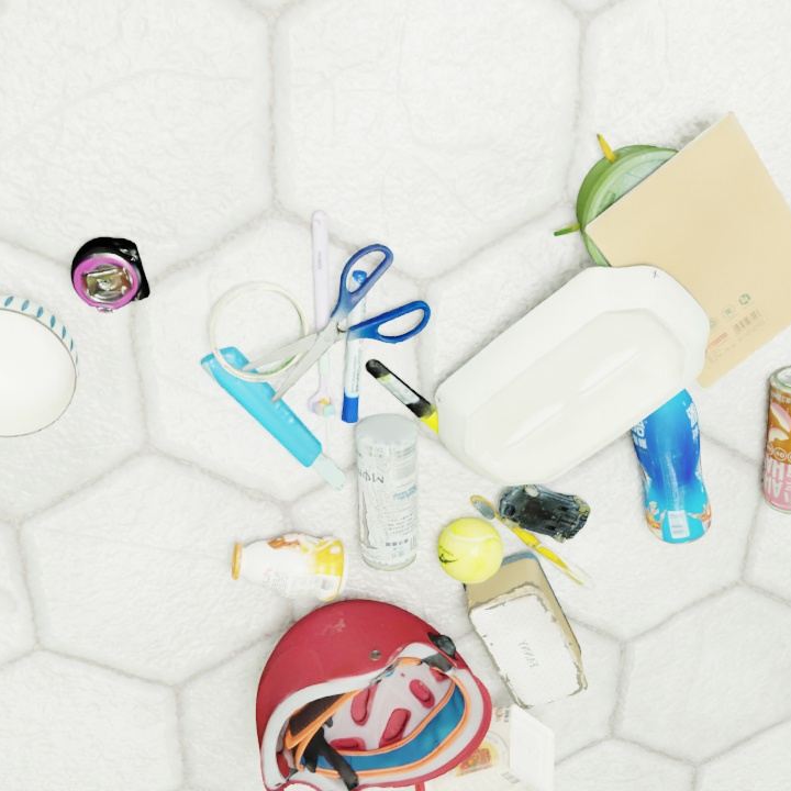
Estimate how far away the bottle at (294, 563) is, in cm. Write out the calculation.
Edge pixels: (232, 560), (345, 572)
Real span ≈ 11.0 cm
Span in pixels = √((345 − 232)² + (572 − 560)²) = 114 px
Focal length ≈ 1010 px
Distance from the camera = focal length × real span ÷ span in pixels = 1010 × 11.0 ÷ 114 = 97.5 cm
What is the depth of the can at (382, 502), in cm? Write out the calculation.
Edge pixels: (386, 413), (385, 571)
Real span ≈ 14.9 cm
Span in pixels = √((386 − 385)² + (571 − 413)²) = 158 px
Distance from the camera = focal length × real span ÷ span in pixels = 1010 × 14.9 ÷ 158 = 95.2 cm
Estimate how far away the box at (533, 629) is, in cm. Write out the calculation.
Edge pixels: (505, 557), (572, 695)
Real span ≈ 16.2 cm
Span in pixels = √((572 − 505)² + (695 − 557)²) = 153 px
Distance from the camera = focal length × real span ÷ span in pixels = 1010 × 16.2 ÷ 153 = 106.9 cm
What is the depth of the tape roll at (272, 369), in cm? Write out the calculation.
Edge pixels: (206, 331), (308, 331)
Real span ≈ 8.7 cm
Span in pixels = 308 − 206 = 102 px
Distance from the camera = focal length × real span ÷ span in pixels = 1010 × 8.7 ÷ 102 = 86.1 cm
